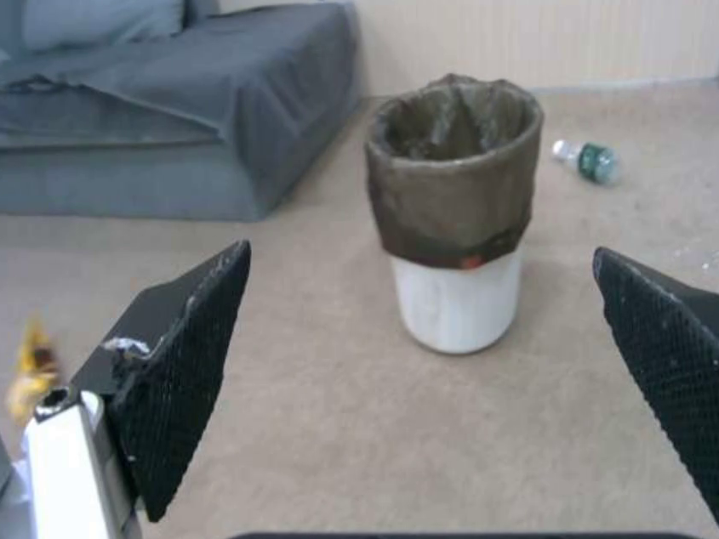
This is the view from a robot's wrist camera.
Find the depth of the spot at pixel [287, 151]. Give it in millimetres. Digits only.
1024

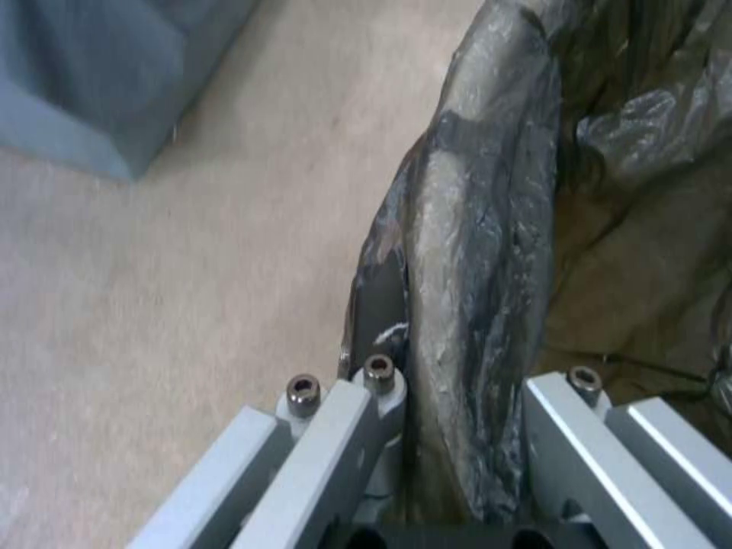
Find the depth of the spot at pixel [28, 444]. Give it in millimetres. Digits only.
421

